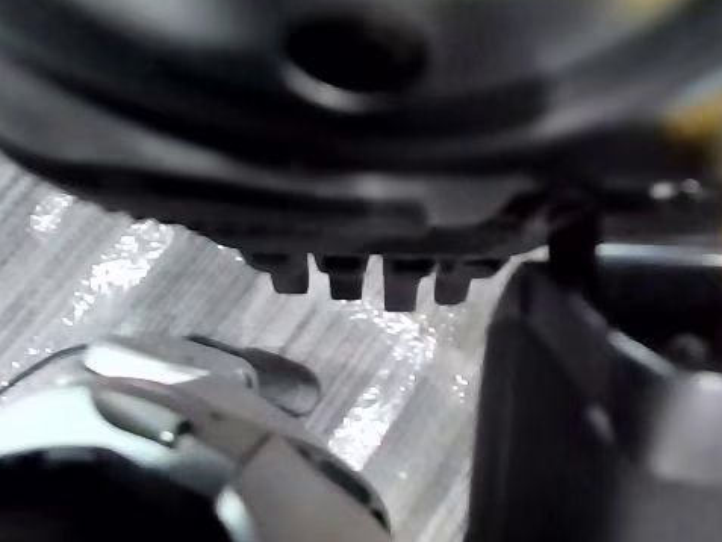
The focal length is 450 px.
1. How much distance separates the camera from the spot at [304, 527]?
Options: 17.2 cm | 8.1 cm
8.1 cm
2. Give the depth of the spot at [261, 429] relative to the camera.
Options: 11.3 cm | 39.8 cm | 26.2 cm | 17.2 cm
11.3 cm
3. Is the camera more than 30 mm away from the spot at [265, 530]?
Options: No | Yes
Yes
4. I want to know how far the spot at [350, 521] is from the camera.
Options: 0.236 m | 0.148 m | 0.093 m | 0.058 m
0.093 m
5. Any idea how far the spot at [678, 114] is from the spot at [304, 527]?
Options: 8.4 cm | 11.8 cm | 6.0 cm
8.4 cm
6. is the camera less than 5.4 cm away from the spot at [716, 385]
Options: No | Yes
Yes
